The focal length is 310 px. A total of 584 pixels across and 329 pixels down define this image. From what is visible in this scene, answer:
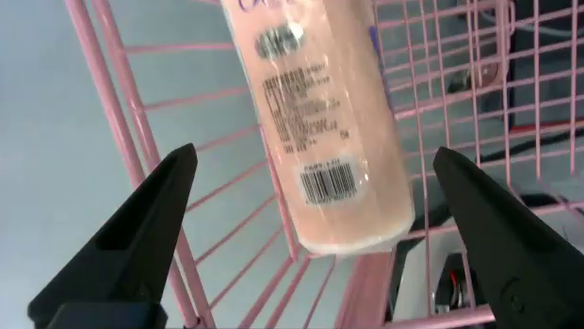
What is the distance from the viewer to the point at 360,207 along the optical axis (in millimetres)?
181

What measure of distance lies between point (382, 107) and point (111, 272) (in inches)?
5.93

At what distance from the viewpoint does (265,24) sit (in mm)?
163

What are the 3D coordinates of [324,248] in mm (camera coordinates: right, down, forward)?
(20, 51, 186)

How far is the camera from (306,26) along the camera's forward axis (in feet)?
0.53

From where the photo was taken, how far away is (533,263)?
0.07m

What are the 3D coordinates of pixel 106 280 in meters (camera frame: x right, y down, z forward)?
(-0.043, 0.027, 0.071)

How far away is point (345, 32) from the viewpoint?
162 mm

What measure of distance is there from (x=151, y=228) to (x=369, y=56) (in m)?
0.14

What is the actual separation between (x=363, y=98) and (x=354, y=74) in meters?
0.01

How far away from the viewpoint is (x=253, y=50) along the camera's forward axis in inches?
6.64

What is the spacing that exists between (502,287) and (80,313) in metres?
0.10

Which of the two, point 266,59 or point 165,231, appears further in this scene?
point 266,59

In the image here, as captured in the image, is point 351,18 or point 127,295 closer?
point 127,295

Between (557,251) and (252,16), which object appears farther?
(252,16)

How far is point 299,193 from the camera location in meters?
0.19

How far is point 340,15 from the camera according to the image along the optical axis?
0.16 m
